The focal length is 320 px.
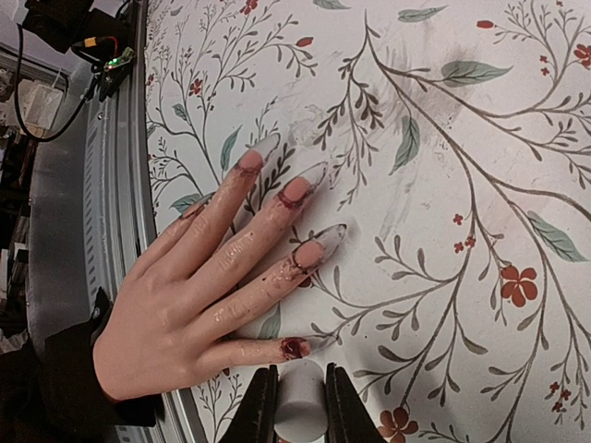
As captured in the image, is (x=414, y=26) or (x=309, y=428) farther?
(x=414, y=26)

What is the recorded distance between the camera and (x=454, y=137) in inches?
4.43

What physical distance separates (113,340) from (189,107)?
16.9 cm

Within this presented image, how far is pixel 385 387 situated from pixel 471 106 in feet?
0.39

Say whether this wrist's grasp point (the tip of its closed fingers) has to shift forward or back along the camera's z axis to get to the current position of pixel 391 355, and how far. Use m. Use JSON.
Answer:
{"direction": "forward", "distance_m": 0.019}

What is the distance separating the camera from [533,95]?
0.10 meters

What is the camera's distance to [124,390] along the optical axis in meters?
0.16

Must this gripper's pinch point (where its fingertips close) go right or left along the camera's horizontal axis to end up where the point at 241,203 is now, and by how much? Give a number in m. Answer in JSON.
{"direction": "left", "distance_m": 0.028}

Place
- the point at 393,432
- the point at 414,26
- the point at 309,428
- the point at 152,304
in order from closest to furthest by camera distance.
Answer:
the point at 309,428 → the point at 393,432 → the point at 414,26 → the point at 152,304

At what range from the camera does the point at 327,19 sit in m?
0.16

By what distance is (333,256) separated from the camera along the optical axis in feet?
0.44

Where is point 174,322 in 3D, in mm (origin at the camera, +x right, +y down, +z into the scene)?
(-60, 51, 142)

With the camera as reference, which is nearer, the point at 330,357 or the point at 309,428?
the point at 309,428

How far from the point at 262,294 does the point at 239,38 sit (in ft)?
0.58

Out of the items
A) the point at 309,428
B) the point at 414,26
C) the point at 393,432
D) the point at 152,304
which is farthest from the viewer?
the point at 152,304

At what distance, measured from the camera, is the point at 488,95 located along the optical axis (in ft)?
0.35

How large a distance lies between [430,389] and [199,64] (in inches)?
10.13

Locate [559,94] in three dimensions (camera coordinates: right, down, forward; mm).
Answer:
(106, -50, 89)

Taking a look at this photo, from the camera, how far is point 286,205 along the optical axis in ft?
0.43

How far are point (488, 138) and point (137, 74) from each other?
33.6cm

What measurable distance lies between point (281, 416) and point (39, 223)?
2.027ft

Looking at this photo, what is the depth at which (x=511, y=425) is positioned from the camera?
0.08m

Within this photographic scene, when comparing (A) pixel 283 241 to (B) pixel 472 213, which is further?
(A) pixel 283 241

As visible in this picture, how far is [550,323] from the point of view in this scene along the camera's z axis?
82 mm

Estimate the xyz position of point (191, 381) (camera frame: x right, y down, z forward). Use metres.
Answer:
(-0.055, 0.086, 0.145)

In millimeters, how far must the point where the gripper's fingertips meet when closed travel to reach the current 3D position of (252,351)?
47

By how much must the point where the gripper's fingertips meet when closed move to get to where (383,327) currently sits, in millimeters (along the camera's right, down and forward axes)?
(33, -10, 23)
